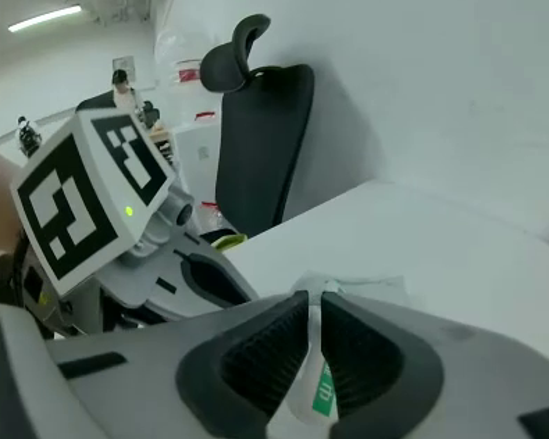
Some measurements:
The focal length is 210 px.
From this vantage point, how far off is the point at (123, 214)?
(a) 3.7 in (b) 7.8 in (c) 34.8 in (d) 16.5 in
a
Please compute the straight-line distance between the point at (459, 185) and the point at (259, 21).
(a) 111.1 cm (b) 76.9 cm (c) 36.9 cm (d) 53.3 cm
d
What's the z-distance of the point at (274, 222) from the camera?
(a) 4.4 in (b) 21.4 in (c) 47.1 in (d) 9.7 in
b
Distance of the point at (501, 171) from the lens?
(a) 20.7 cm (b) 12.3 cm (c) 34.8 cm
a
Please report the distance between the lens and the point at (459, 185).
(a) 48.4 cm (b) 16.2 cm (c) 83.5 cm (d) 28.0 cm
d
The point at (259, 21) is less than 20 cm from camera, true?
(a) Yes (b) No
b
